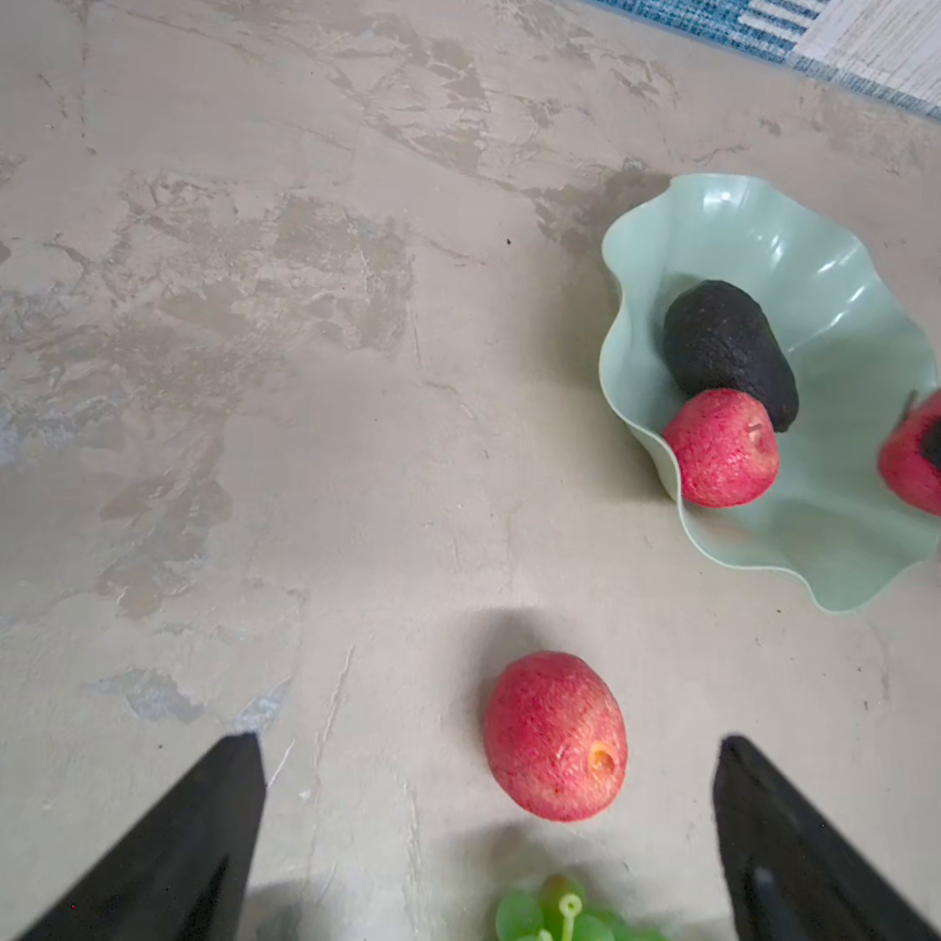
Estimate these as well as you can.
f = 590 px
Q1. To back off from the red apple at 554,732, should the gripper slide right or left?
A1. Left.

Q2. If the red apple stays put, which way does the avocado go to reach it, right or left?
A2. Left.

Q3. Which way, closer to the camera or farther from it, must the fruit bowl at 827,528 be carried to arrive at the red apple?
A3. Closer.

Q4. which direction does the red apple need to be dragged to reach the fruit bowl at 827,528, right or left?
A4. Right.

